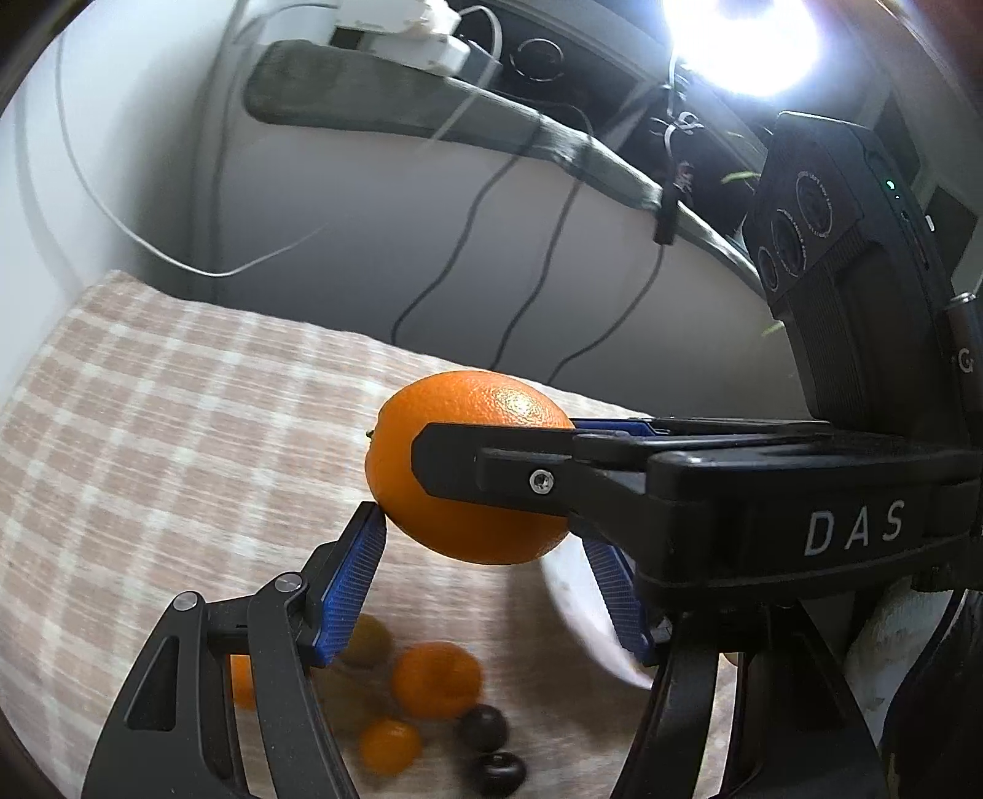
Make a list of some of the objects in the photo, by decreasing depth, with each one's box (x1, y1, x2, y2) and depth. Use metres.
- white bowl: [540, 534, 652, 690], 0.188 m
- yellow-green fruit: [339, 613, 393, 668], 0.127 m
- yellow-green fruit: [310, 666, 388, 736], 0.112 m

